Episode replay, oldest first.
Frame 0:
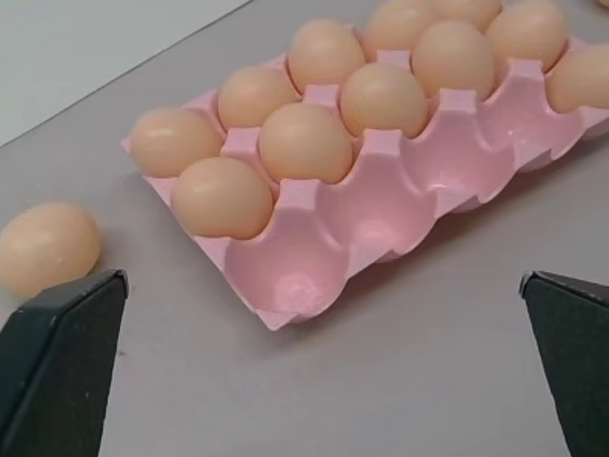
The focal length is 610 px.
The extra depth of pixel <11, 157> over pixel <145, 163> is 2.2 inches.
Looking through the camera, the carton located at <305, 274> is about 9.9 inches away.
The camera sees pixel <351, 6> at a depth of 16.1 inches.
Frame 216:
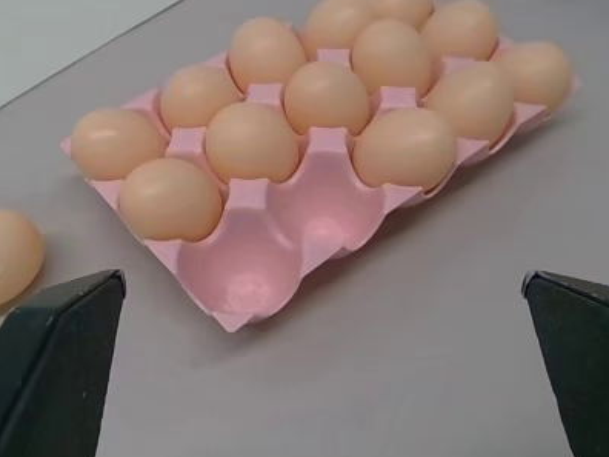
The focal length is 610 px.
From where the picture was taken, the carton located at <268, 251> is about 9.8 inches away.
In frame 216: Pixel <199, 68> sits 11.3 inches from the camera.
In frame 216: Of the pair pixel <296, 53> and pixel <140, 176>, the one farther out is pixel <296, 53>.
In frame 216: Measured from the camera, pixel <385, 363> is 9.1 inches away.
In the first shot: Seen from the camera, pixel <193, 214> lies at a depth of 9.5 inches.
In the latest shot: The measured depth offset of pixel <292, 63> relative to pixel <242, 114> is 1.7 inches.
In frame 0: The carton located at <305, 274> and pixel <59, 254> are 4.0 inches apart.
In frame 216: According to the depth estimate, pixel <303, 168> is 10.5 inches from the camera.
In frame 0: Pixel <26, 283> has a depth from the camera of 9.4 inches.
